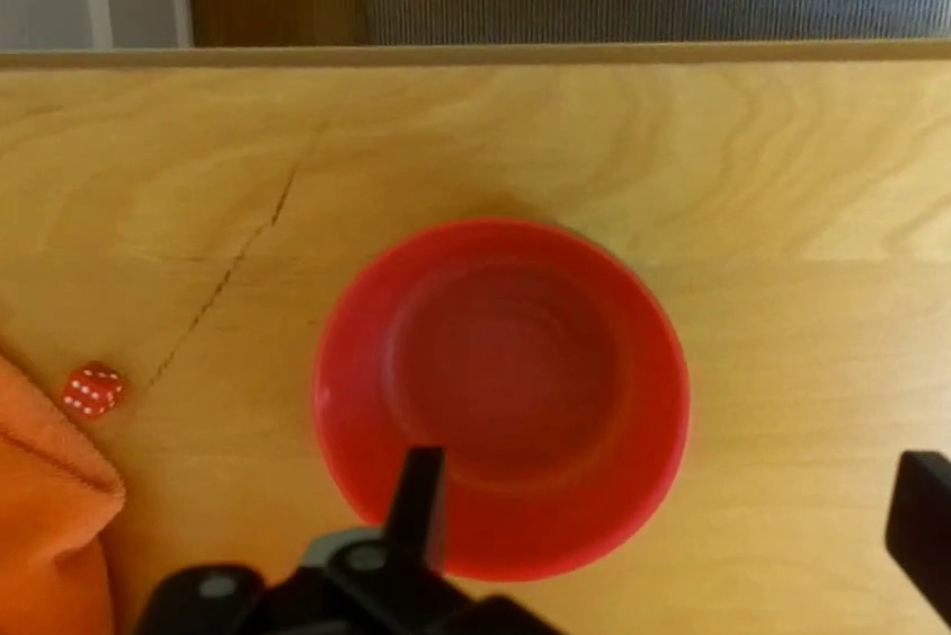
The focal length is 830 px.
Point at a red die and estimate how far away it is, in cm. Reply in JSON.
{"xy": [94, 389], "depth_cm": 31.2}
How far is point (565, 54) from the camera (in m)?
0.28
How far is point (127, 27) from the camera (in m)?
0.95
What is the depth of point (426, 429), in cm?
31.2
